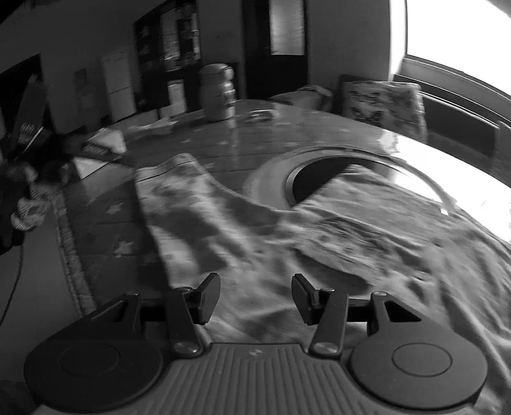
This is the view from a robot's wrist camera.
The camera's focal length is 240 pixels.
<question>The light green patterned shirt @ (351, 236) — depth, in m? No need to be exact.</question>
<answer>0.22</answer>
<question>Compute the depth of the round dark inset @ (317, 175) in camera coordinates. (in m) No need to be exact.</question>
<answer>0.34</answer>
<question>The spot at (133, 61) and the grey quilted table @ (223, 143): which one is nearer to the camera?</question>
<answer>grey quilted table @ (223, 143)</answer>
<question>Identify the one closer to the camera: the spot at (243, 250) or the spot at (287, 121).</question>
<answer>spot at (243, 250)</answer>
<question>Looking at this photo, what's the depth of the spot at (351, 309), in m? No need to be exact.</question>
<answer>0.08</answer>
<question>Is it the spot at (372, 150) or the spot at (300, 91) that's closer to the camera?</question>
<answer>spot at (372, 150)</answer>
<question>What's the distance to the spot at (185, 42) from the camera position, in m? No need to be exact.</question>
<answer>2.81</answer>
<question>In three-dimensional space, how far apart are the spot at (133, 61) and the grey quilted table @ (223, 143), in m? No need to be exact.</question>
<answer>4.91</answer>
